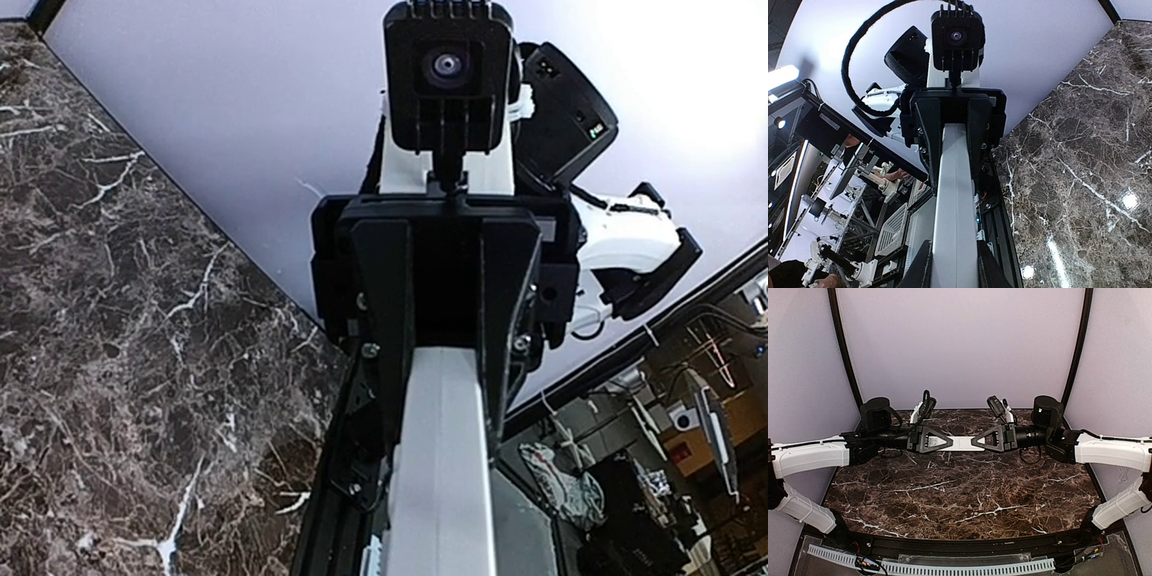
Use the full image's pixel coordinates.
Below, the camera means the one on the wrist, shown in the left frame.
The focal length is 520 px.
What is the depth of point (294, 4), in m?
0.563
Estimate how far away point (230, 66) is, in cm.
60.2
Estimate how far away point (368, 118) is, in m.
0.641
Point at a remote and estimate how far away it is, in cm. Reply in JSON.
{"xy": [444, 485], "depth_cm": 10.2}
